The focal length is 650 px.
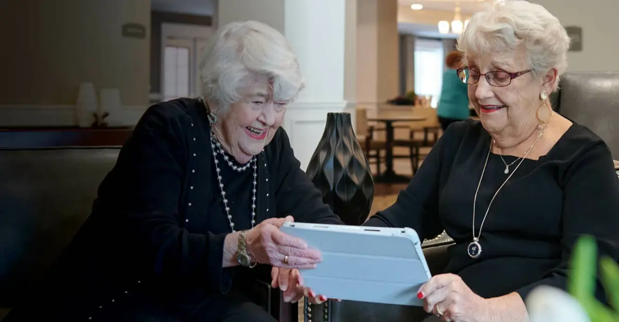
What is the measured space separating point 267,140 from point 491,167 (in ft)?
1.82

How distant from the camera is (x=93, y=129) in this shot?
4488mm

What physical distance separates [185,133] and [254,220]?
280 millimetres

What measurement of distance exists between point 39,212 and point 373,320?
952mm

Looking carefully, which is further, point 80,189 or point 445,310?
point 80,189

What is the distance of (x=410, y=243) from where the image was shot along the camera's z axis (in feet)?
3.77

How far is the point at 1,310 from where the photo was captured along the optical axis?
1738mm

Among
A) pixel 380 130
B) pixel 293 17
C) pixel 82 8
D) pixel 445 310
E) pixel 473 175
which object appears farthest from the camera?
pixel 380 130

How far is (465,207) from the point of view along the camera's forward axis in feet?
5.21

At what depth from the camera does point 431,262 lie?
1761mm

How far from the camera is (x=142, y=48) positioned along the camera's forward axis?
5.67 m

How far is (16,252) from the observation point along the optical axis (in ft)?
5.74

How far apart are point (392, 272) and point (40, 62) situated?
4.61 m

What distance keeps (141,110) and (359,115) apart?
3701 mm

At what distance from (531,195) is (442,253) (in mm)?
376

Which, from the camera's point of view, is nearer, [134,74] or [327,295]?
[327,295]

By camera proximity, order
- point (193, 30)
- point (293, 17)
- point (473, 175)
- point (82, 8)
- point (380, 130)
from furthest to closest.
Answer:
point (193, 30) → point (380, 130) → point (82, 8) → point (293, 17) → point (473, 175)

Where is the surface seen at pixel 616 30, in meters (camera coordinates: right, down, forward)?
(2.39, -1.02, 5.04)

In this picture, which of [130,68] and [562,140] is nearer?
[562,140]

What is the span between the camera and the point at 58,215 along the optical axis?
180 centimetres

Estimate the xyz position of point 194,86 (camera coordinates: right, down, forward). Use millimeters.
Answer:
(-2171, -1404, 12188)

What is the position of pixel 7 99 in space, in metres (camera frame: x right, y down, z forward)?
(-2.35, -0.48, 5.04)

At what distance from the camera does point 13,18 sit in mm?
4973
